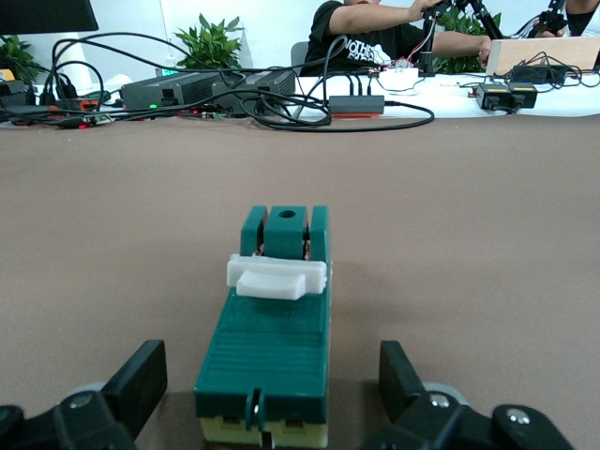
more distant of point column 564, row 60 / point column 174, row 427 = point column 564, row 60
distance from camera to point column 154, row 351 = 0.140 meters
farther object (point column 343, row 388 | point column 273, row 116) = point column 273, row 116
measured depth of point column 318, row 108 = 0.604 meters
